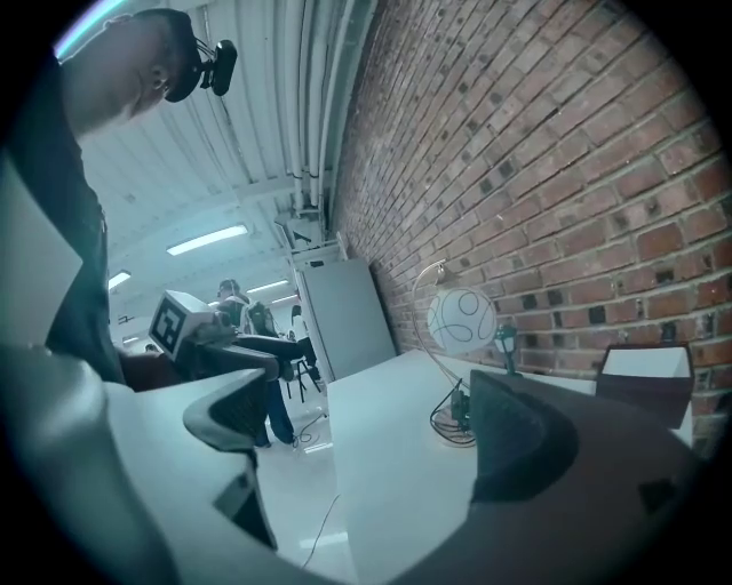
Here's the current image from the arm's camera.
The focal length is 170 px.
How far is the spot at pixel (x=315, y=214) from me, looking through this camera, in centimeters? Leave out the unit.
224.8

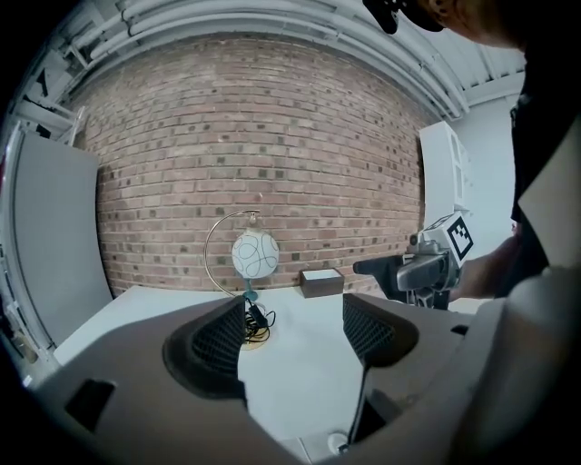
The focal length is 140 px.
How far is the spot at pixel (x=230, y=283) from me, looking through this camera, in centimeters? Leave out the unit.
64.0

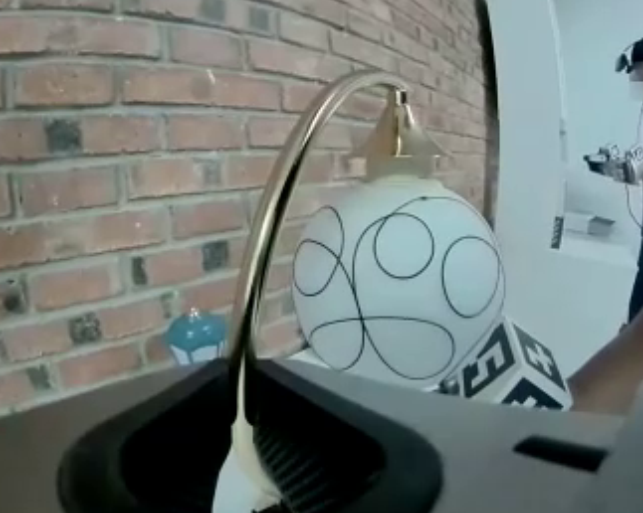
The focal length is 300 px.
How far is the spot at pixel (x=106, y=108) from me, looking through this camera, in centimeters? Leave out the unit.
25.2

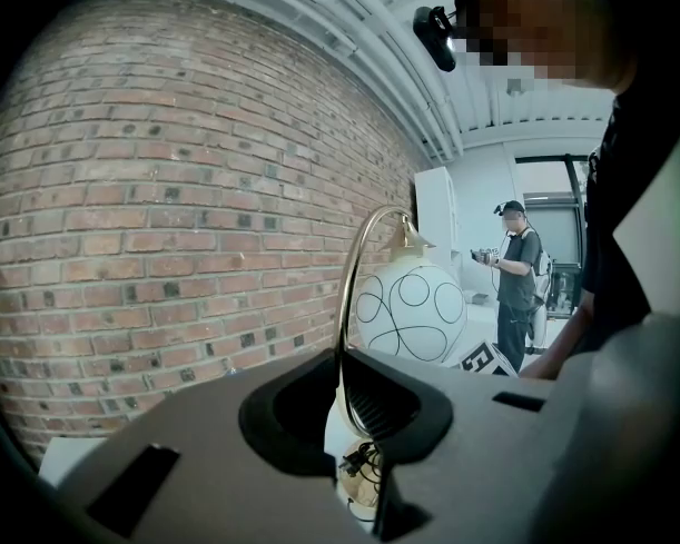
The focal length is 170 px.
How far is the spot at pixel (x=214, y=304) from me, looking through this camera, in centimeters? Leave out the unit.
38.2

